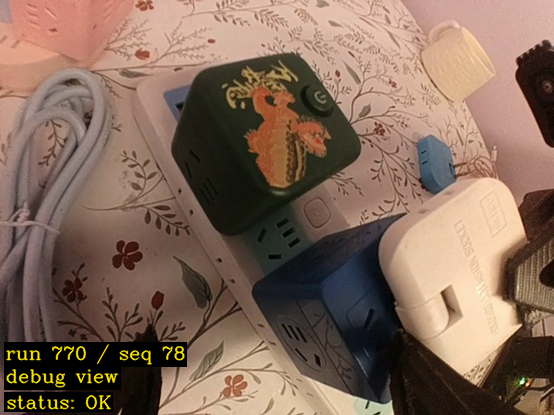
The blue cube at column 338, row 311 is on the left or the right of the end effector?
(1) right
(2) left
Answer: 1
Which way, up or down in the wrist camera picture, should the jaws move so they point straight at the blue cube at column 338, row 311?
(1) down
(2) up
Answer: 2
